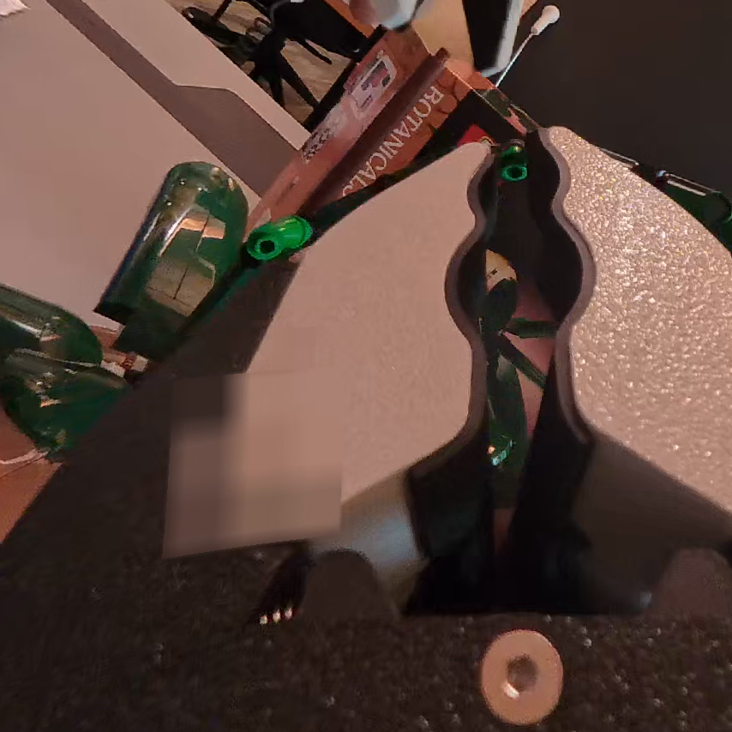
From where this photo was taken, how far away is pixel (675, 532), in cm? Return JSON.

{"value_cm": 7}

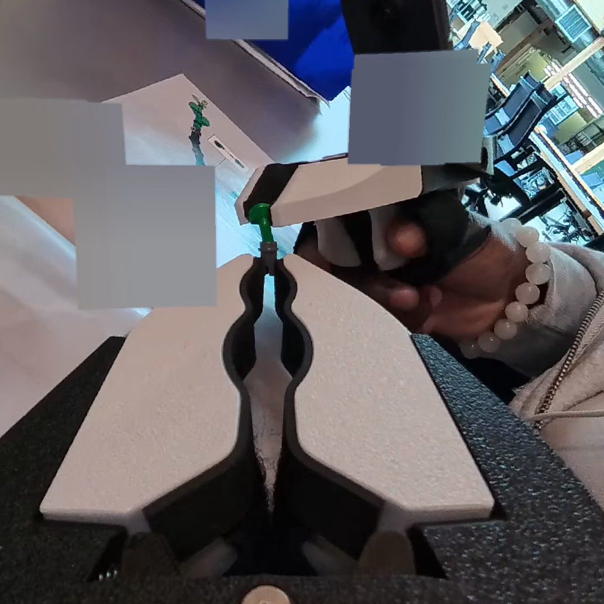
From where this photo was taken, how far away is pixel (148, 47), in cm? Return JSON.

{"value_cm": 31}

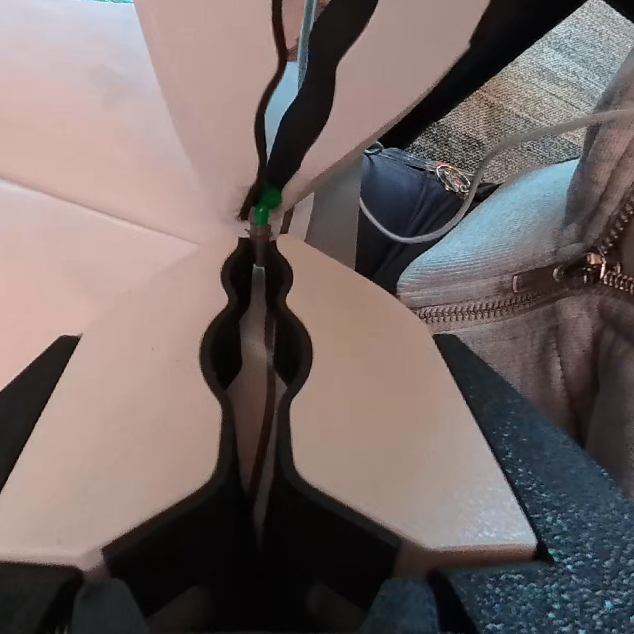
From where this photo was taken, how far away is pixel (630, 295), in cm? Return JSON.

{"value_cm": 15}

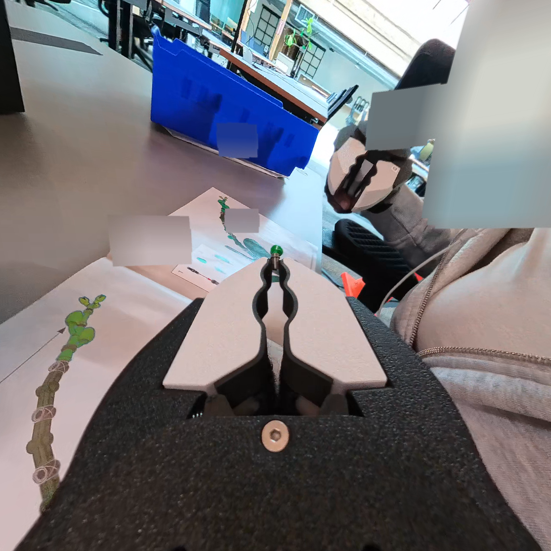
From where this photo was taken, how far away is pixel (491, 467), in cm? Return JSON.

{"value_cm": 13}

